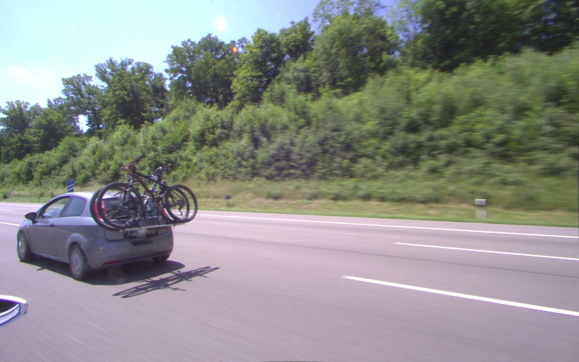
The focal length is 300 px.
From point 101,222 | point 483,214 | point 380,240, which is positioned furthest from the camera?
point 483,214

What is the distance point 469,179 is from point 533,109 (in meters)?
6.19

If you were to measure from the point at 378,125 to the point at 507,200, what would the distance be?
11710 millimetres

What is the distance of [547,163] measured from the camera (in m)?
15.9

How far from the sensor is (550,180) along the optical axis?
15.3m

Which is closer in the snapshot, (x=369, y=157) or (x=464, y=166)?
(x=464, y=166)

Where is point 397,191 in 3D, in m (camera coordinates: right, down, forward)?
(6.62, 0.30, 18.28)

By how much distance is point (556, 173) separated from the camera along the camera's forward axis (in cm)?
1562

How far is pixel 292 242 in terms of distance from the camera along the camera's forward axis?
339 inches

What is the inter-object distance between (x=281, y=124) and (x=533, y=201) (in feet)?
67.6

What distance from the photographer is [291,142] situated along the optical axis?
25.9 m

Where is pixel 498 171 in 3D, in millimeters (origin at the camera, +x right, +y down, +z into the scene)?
(11895, -810, 16920)

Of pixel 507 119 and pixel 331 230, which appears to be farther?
pixel 507 119

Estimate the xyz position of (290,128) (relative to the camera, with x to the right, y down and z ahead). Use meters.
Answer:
(0.05, -5.30, 27.98)

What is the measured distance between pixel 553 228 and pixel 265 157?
1964 cm

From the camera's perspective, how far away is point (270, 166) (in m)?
26.2

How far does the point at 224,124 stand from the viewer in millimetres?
35162

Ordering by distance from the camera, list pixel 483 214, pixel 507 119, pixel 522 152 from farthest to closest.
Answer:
pixel 507 119
pixel 522 152
pixel 483 214

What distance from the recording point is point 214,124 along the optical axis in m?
35.5

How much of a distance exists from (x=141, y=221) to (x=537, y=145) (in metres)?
21.1

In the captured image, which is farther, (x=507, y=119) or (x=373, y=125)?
(x=373, y=125)

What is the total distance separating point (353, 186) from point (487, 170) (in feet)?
25.5

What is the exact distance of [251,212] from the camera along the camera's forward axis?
20.0 m
